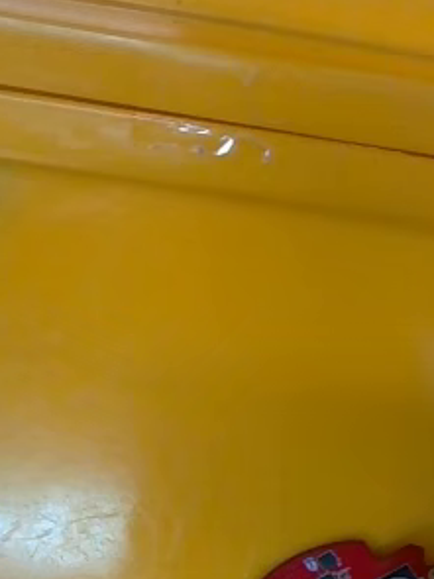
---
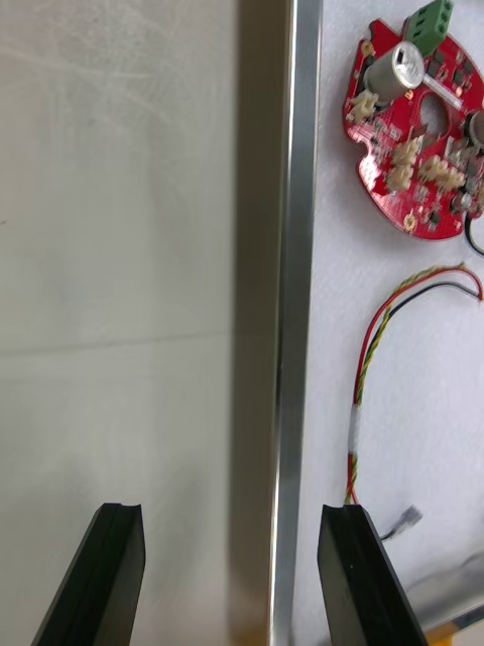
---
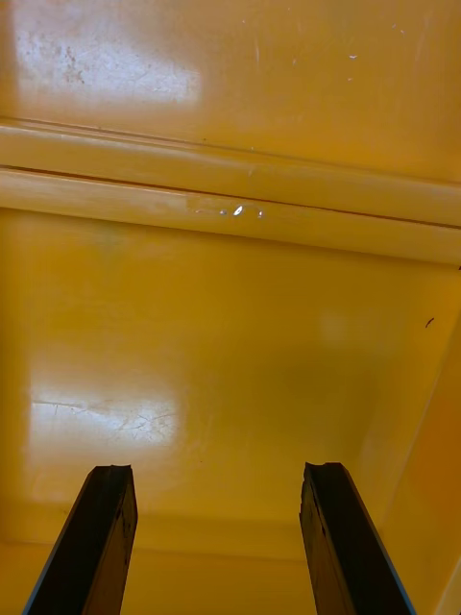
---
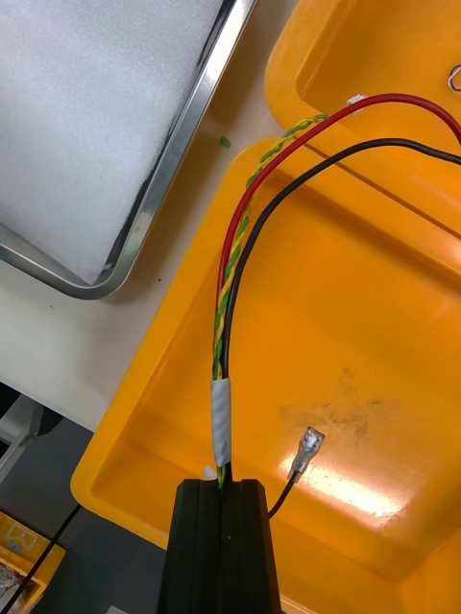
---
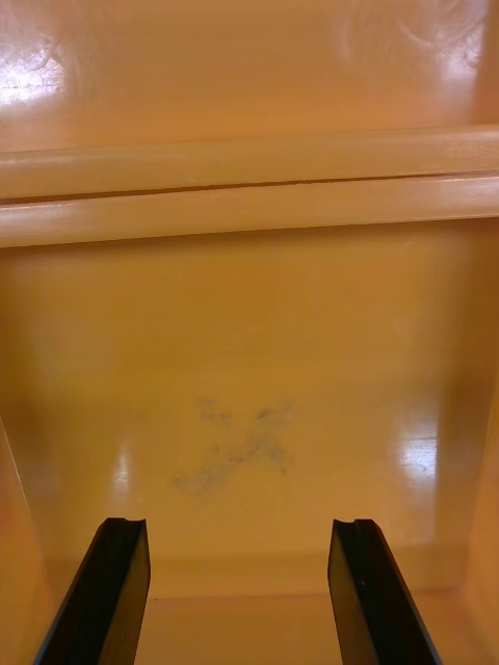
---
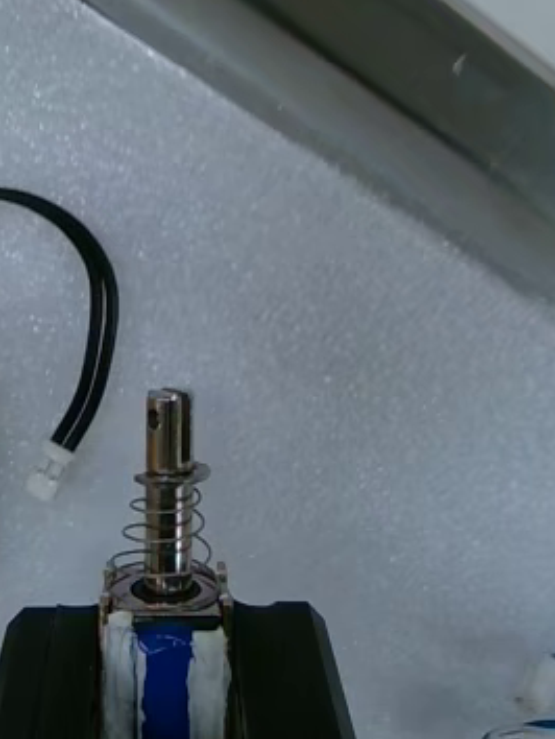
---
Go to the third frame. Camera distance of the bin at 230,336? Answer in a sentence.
Along the camera's viewing axis, the bin at 230,336 is 9.4 inches out.
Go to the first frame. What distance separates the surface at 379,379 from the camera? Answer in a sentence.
Looking through the camera, the surface at 379,379 is about 10.2 inches away.
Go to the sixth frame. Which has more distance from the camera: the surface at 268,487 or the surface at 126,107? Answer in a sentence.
Comparing how far the surface at 126,107 and the surface at 268,487 are from the camera, the farther is the surface at 268,487.
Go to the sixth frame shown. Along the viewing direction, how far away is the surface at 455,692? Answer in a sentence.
The range from the camera to the surface at 455,692 is 5.8 inches.
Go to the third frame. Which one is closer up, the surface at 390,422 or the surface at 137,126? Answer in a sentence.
Out of the surface at 390,422 and the surface at 137,126, closest to the camera is the surface at 137,126.
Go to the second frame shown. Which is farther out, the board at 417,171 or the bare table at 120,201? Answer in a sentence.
Of the board at 417,171 and the bare table at 120,201, the one with the larger depth is the board.
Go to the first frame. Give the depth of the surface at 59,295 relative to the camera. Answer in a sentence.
The photo places the surface at 59,295 at a depth of 9.8 inches.
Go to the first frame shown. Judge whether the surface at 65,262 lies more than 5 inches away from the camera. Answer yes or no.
Yes
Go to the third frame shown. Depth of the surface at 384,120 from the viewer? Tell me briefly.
The surface at 384,120 is at a depth of 7.9 inches.
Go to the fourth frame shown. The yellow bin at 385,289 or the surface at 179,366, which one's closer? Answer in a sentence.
Weighing the surface at 179,366 against the yellow bin at 385,289 for camera distance, the nearer is the yellow bin at 385,289.
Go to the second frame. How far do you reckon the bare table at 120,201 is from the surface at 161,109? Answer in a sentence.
The real-world distance between the bare table at 120,201 and the surface at 161,109 is approximately 1.4 inches.
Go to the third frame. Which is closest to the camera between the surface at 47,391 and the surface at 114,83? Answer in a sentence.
Of the surface at 114,83 and the surface at 47,391, the one nearer the lens is the surface at 114,83.
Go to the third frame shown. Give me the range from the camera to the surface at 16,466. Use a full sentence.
The camera's distance to the surface at 16,466 comes out to 10.6 inches.
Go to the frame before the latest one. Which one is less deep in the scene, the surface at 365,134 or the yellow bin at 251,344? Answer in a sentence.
From the camera's viewpoint, the closer of the surface at 365,134 and the yellow bin at 251,344 is the surface at 365,134.
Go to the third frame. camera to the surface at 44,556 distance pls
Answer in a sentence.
The z-distance from the camera to the surface at 44,556 is 11.5 inches.
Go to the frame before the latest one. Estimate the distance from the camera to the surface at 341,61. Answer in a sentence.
Relative to the camera, the surface at 341,61 sits at a depth of 7.3 inches.
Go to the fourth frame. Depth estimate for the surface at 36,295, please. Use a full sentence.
The camera's distance to the surface at 36,295 comes out to 12.5 inches.
